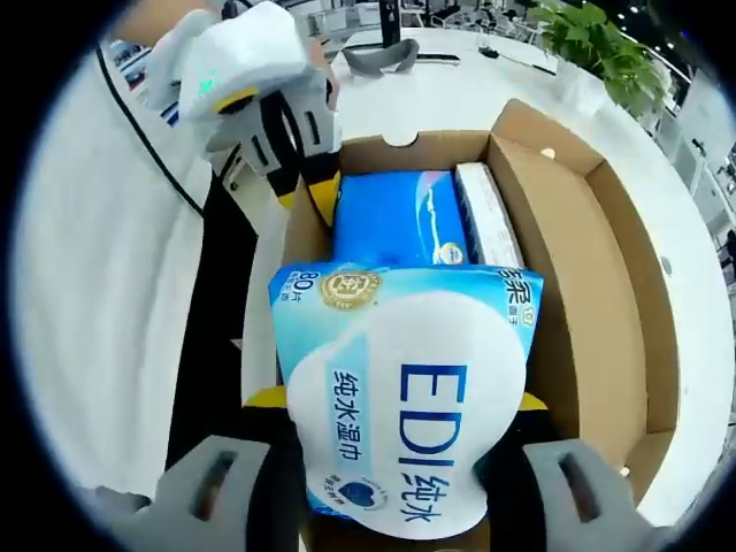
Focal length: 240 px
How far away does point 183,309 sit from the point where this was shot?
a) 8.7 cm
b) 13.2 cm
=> b
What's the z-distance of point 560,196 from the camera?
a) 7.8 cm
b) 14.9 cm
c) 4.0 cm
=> b
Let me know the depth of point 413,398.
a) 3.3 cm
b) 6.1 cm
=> b
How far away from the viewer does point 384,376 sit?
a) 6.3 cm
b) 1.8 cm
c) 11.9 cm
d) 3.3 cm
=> a
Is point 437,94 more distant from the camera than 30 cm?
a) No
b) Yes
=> b
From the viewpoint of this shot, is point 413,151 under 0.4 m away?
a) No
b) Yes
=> b
